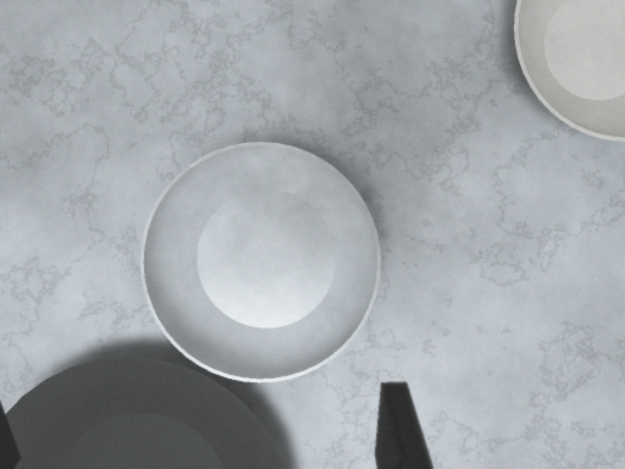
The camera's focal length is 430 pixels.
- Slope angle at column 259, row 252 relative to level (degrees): 0
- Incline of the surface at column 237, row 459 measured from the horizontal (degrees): 22
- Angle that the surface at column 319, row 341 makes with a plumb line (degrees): 39
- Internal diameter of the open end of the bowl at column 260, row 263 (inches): 5.8
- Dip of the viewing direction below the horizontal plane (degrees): 89
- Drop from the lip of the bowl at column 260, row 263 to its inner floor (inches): 1.3
